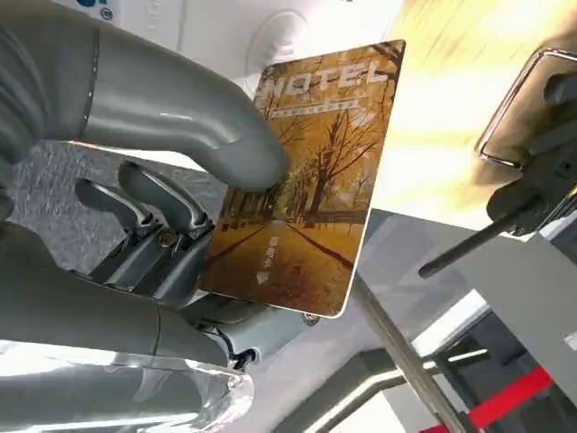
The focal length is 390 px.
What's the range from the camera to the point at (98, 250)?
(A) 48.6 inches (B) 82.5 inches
A
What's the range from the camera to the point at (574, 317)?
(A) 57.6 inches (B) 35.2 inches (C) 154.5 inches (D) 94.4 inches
B
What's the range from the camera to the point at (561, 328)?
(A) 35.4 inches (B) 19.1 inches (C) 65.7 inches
A
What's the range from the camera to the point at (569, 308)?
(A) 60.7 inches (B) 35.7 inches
B
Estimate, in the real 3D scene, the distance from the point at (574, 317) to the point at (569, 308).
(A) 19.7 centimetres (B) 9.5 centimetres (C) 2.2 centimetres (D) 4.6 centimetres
C
